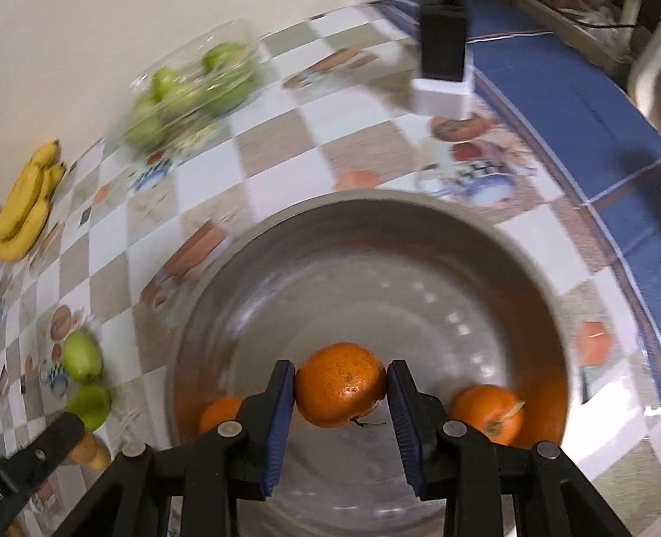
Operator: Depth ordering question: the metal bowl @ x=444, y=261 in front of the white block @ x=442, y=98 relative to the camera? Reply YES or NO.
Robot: YES
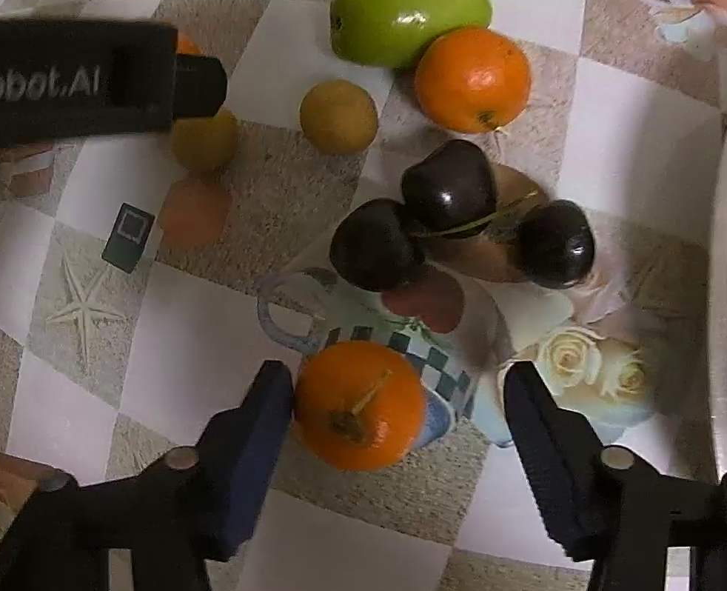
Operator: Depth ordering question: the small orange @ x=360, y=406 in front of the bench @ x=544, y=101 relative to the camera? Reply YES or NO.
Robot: YES
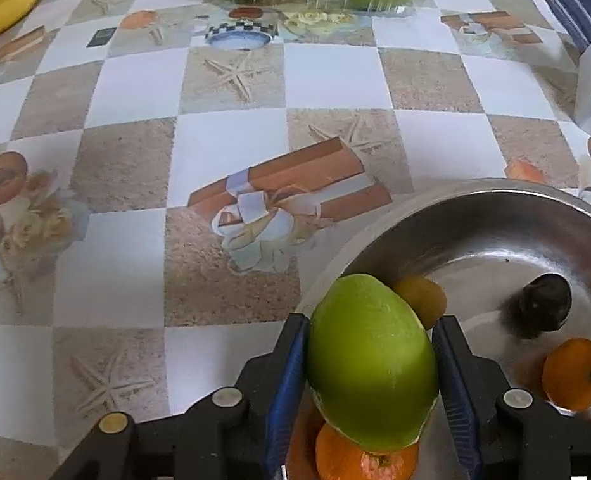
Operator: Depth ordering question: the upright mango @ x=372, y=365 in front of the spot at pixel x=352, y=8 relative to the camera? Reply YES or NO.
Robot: YES
